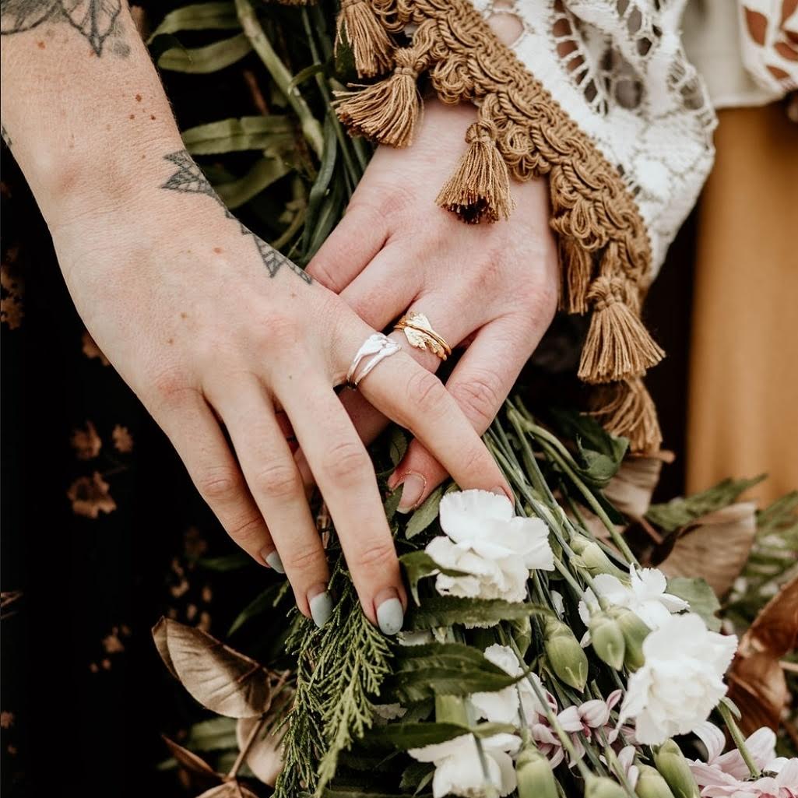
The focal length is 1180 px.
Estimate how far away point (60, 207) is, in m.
0.397
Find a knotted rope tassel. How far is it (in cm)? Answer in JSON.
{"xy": [479, 179], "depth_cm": 42.7}
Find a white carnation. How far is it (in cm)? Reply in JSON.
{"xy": [677, 678], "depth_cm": 34.9}
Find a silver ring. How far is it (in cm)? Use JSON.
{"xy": [373, 353], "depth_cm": 39.4}
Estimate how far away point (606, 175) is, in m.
0.469
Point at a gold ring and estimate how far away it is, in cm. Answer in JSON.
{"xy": [423, 334], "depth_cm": 42.1}
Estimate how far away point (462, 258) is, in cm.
43.8
